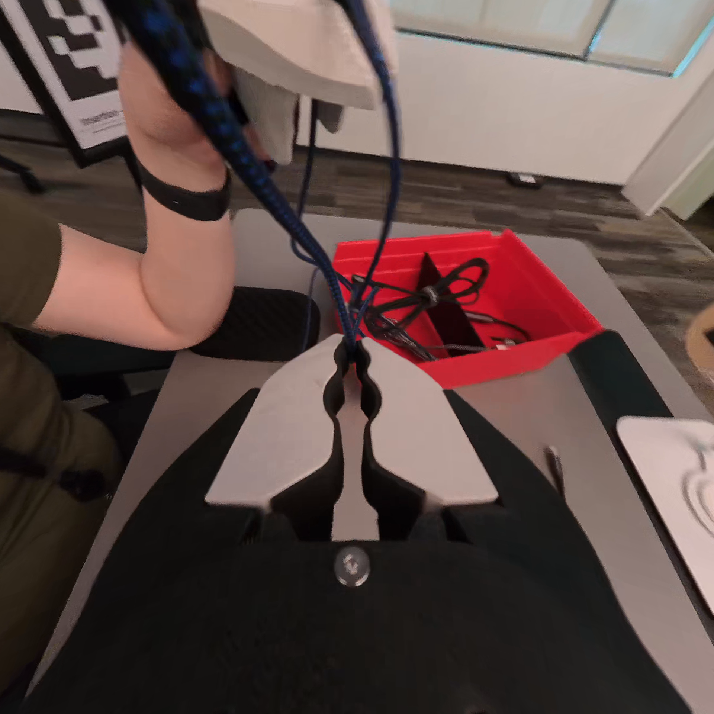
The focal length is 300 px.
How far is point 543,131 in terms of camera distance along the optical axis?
237.8cm

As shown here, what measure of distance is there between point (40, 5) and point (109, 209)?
1682mm

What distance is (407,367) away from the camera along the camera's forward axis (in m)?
0.106

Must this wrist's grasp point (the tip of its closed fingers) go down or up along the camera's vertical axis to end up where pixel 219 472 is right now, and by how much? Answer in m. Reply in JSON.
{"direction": "down", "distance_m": 0.034}

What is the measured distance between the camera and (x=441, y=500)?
6.4cm

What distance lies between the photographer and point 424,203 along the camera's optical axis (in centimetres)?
222.6

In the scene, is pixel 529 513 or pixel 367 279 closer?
pixel 529 513

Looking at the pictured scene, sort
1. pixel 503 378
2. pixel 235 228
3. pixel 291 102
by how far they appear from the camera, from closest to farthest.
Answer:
pixel 291 102 → pixel 503 378 → pixel 235 228

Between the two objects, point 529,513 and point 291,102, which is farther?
point 291,102

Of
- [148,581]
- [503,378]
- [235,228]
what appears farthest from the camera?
[235,228]

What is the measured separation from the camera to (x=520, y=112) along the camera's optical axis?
7.484 feet

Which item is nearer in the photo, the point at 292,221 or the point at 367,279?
the point at 292,221

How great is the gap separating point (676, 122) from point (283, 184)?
3.058 metres

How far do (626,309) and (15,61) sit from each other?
1.072 m

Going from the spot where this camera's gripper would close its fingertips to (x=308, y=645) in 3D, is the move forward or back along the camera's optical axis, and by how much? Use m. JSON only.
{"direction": "back", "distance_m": 0.103}

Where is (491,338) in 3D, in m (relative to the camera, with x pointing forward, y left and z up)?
(0.469, -0.211, 0.028)

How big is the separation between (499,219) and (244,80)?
2538mm

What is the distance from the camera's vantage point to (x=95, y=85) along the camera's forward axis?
21.05 inches

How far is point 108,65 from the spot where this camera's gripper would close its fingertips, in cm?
79.0

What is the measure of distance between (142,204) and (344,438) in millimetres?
2196

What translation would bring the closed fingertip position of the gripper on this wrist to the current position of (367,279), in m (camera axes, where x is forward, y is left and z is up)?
(0.195, -0.013, 0.080)

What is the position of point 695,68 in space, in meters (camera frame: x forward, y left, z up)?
(2.095, -2.368, 2.019)

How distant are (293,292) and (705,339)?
495mm

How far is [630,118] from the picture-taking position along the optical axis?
2.313 m

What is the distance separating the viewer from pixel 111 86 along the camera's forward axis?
55.5 cm

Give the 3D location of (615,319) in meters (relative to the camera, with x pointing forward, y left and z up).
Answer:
(0.536, -0.463, 0.066)

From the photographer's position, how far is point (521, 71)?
2.102 meters
